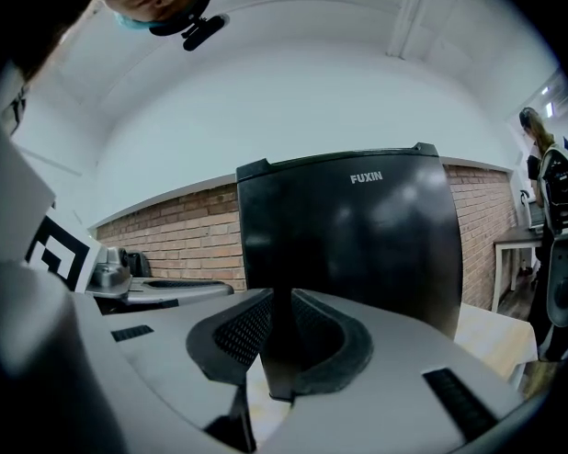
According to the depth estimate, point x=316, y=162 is 20 centimeters from the camera.
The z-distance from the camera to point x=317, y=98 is 62 centimeters.
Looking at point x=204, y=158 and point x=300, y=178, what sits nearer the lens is point x=300, y=178.
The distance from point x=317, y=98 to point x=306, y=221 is 86 centimeters.
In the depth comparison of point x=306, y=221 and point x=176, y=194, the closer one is point x=306, y=221.
